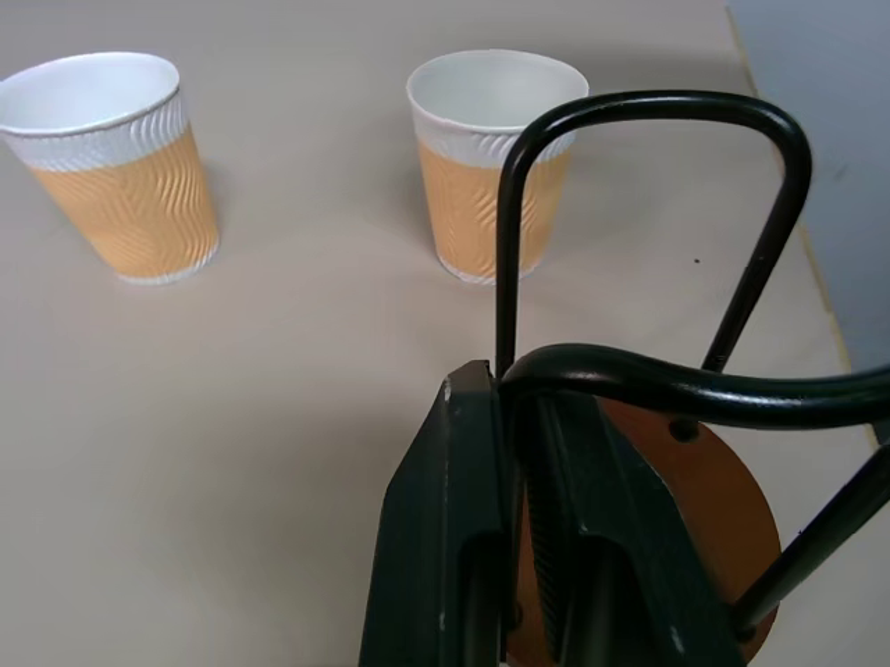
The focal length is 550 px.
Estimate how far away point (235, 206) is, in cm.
30.7
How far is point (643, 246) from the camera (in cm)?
27.7
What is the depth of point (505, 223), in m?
0.117
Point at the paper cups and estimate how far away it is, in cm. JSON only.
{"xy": [118, 167], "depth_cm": 21.8}
